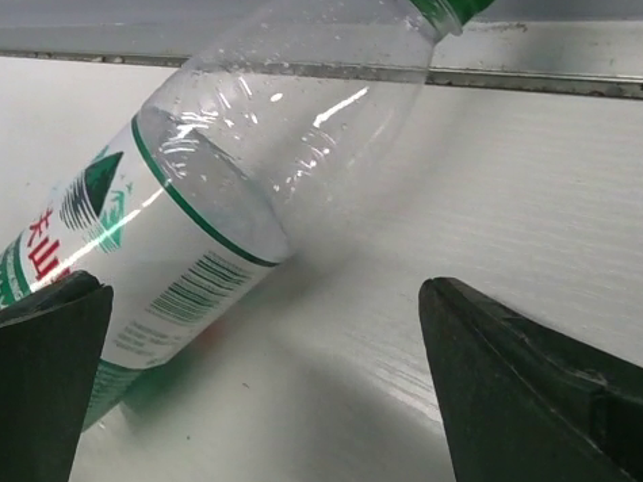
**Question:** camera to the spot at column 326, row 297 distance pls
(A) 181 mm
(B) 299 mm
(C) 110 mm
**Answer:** A

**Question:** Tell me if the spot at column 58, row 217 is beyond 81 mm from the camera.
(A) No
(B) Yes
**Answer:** B

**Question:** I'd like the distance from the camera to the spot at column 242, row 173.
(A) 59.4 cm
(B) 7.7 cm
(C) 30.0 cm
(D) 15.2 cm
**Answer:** D

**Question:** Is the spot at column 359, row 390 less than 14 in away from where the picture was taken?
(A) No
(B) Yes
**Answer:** B

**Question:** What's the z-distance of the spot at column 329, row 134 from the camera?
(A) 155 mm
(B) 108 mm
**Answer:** A

